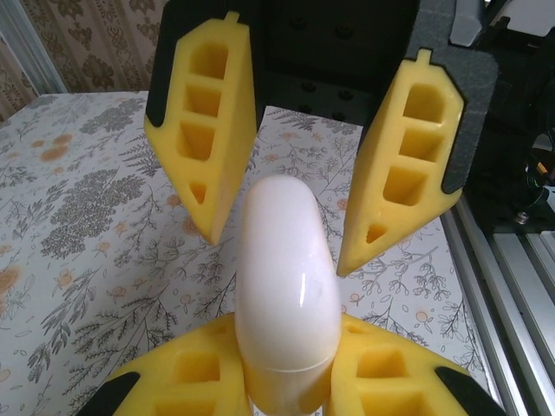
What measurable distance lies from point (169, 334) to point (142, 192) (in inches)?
8.05

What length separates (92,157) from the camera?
49.4 centimetres

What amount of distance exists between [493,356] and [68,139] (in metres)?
0.617

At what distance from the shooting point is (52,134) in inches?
21.85

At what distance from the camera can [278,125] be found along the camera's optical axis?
0.516 m

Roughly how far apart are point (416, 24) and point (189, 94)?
0.067m

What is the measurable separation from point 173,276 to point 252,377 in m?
0.278

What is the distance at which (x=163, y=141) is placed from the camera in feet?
0.316

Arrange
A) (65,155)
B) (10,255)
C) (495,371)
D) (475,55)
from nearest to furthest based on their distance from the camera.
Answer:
(475,55), (495,371), (10,255), (65,155)

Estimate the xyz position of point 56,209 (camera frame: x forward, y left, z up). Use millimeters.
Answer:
(413, 276, -1)

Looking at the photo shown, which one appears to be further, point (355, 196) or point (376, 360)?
point (355, 196)

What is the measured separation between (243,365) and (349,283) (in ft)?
0.814

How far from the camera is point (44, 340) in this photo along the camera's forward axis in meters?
0.285

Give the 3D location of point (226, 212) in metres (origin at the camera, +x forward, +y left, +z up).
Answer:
(0.114, 0.018, -0.001)

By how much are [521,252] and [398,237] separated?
29.2 centimetres

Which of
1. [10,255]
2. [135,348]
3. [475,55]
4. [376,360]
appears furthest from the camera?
[10,255]

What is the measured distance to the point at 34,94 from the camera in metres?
0.692

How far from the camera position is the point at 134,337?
0.280 metres

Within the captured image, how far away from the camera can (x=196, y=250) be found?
1.132ft

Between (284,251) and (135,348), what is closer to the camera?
(284,251)

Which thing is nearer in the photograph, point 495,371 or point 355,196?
point 355,196

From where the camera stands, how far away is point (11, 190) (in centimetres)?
45.0

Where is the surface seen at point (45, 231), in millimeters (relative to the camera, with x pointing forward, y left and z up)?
(384, 270, -27)
